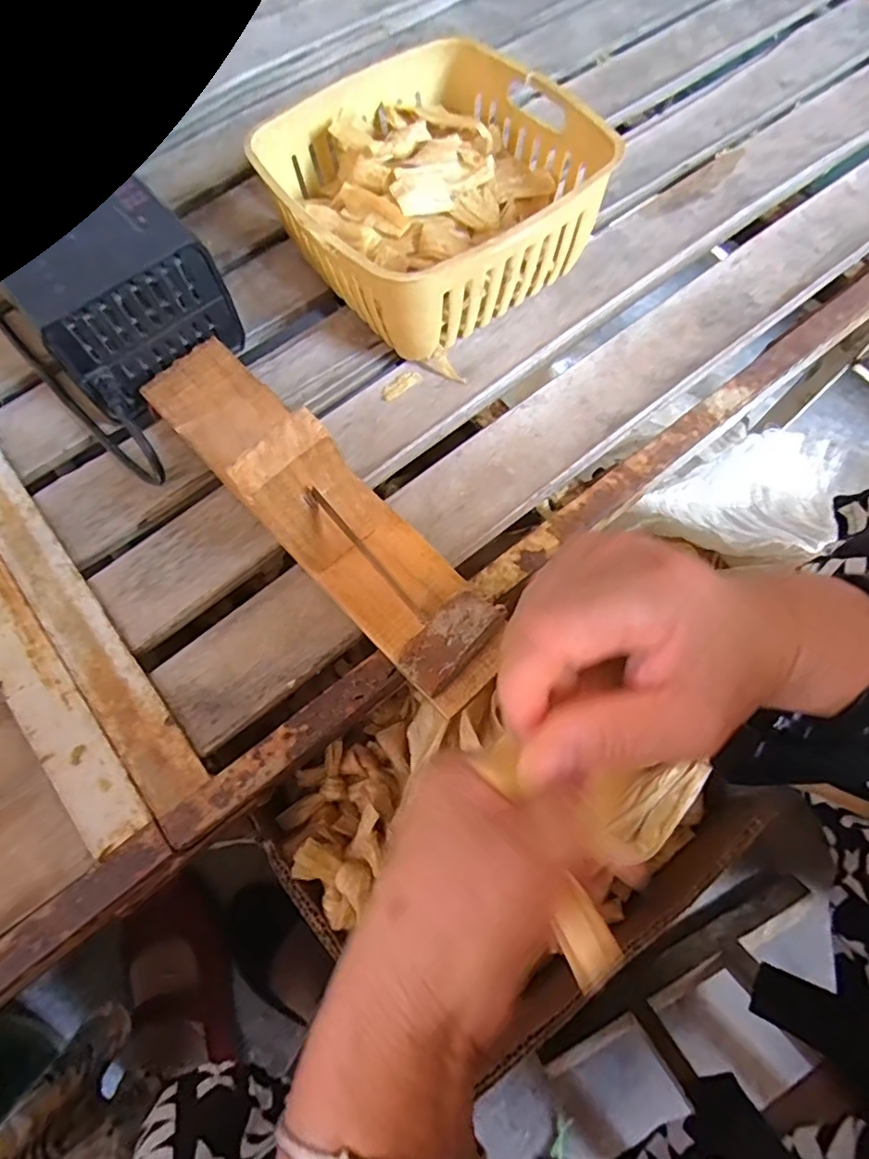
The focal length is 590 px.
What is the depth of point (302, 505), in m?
0.273
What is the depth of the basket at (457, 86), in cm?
38.8
